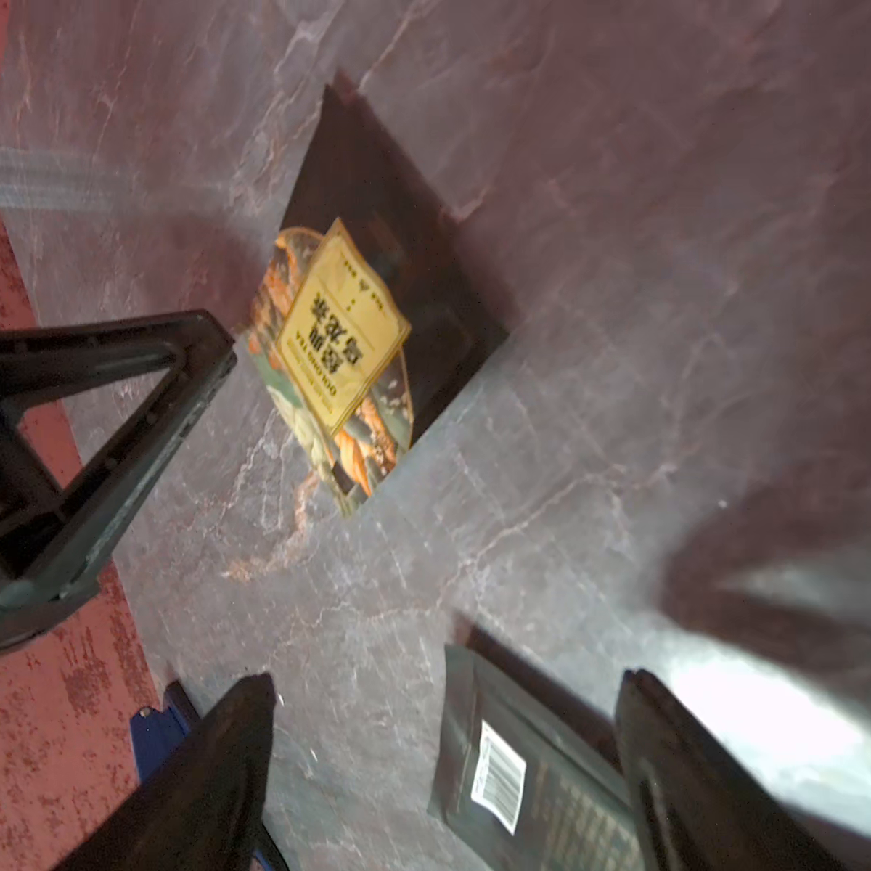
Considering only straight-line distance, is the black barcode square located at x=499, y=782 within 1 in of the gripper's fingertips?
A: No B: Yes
A
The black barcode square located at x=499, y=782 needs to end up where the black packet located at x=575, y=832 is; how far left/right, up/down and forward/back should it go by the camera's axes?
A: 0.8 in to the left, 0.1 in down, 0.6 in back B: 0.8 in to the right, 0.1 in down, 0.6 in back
B
